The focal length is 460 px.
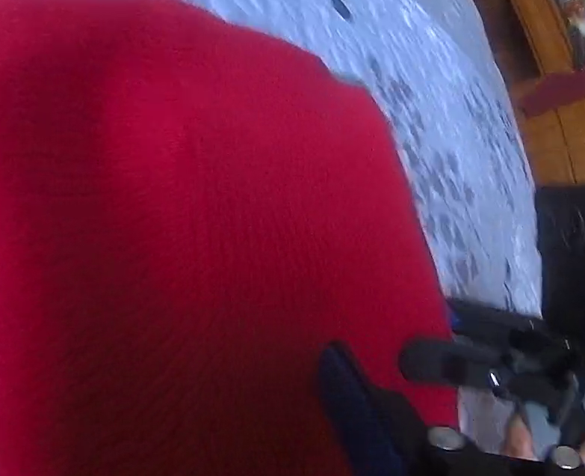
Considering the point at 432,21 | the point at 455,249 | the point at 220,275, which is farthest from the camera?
the point at 432,21

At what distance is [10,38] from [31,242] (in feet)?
0.174

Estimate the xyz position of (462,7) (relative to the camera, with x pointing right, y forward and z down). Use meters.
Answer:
(0.339, 0.740, -0.408)

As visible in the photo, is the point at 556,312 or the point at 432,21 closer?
the point at 556,312

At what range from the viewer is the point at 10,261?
0.270 ft

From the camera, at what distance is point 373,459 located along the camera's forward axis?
3.42 inches

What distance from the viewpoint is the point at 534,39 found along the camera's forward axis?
175.3 cm

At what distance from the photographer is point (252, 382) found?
0.120 metres

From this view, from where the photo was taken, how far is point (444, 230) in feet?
1.231

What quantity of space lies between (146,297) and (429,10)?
586mm

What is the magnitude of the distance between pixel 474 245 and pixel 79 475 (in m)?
0.414

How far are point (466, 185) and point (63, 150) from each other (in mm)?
427

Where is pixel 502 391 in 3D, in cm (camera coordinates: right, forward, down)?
(8.5, 16.0, 5.8)

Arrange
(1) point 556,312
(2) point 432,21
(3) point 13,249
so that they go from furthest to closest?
(2) point 432,21
(1) point 556,312
(3) point 13,249

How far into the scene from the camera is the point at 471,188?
1.515 ft

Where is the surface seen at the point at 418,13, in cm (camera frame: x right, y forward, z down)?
(16.8, 50.3, -26.4)

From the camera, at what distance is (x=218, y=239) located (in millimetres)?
124

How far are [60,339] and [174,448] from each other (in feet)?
0.123

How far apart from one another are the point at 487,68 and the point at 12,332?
34.53 inches

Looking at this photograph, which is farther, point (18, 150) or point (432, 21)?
point (432, 21)

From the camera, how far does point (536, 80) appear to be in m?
1.744

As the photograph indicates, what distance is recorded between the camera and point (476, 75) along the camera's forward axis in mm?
636

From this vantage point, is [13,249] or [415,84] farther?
[415,84]
